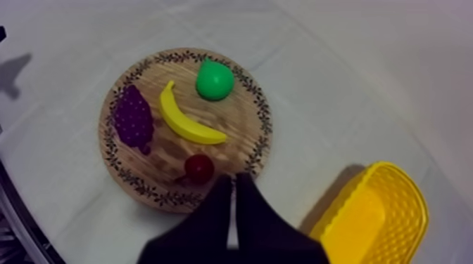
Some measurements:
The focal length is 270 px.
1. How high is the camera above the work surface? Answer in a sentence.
It's 447 millimeters up.
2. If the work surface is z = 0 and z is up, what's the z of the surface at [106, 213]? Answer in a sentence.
It's 0 millimeters up.
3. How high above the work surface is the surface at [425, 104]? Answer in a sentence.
Its height is 82 millimeters.
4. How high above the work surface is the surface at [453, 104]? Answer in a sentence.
Its height is 136 millimeters.
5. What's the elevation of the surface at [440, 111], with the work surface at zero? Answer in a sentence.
Its height is 100 millimeters.
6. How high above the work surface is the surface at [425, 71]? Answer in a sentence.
It's 133 millimeters up.
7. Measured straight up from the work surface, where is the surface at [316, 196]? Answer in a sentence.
Its height is 0 millimeters.
